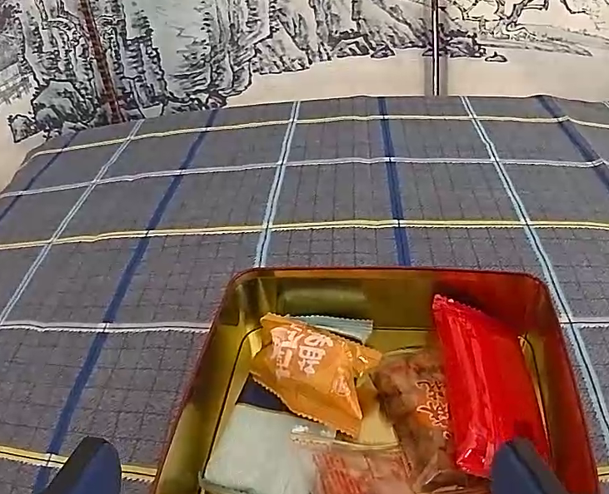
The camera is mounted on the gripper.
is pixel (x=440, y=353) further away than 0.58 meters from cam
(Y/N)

N

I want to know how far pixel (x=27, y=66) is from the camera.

0.695 meters

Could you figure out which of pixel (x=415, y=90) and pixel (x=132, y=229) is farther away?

pixel (x=415, y=90)

